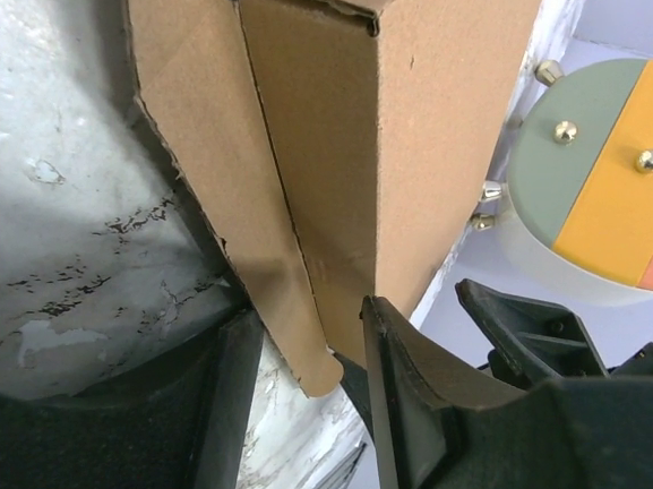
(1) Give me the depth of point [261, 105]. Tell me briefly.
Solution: Somewhere near 99 millimeters.
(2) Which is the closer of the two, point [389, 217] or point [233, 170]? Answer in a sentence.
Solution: It's point [233, 170].
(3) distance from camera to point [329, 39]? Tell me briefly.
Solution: Maybe 74 millimeters.
